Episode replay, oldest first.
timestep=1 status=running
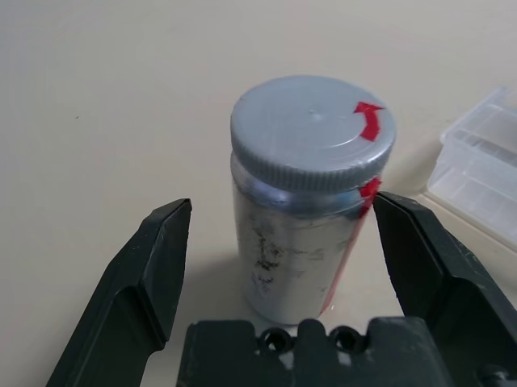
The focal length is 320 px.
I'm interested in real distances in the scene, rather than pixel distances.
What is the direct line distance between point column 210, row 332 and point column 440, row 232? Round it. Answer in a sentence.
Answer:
Point column 440, row 232 lies at a distance from point column 210, row 332 of about 7 cm.
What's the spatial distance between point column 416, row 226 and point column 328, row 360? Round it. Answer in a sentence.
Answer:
The distance from point column 416, row 226 to point column 328, row 360 is 5 cm.
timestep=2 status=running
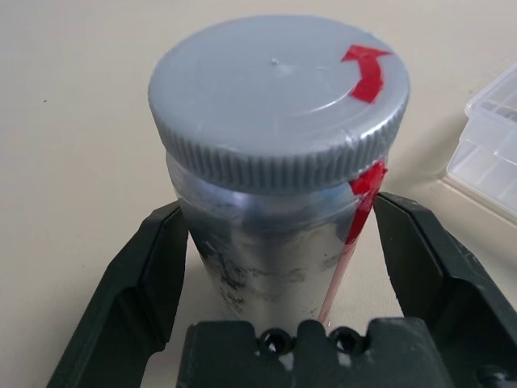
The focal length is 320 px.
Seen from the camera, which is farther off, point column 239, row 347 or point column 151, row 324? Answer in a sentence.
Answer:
Out of point column 239, row 347 and point column 151, row 324, the one further from the camera is point column 151, row 324.
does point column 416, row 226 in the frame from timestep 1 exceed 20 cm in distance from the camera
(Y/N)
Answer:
N
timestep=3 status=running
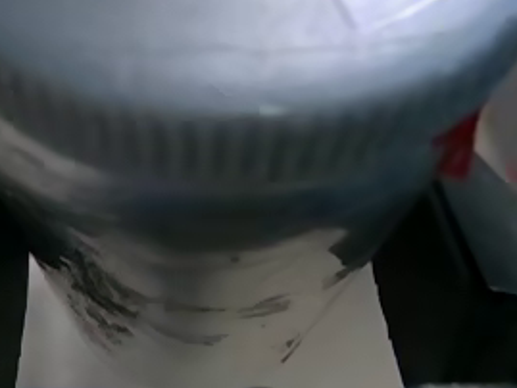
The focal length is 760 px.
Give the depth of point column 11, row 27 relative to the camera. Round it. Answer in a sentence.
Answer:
From the lens, point column 11, row 27 is about 6 cm away.
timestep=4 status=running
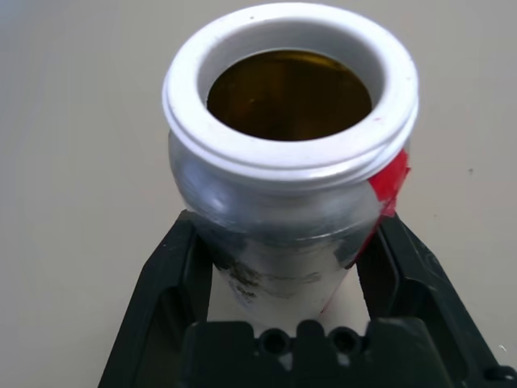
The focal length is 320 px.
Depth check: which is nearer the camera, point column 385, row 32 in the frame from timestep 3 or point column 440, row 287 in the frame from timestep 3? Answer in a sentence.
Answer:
Depth-wise, of point column 385, row 32 in the frame from timestep 3 and point column 440, row 287 in the frame from timestep 3, the nearer is point column 385, row 32 in the frame from timestep 3.
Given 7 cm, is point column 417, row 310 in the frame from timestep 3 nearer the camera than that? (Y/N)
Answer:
N
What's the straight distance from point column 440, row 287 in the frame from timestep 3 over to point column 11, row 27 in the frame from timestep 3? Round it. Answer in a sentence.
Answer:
Point column 11, row 27 in the frame from timestep 3 lies at a distance from point column 440, row 287 in the frame from timestep 3 of about 6 cm.
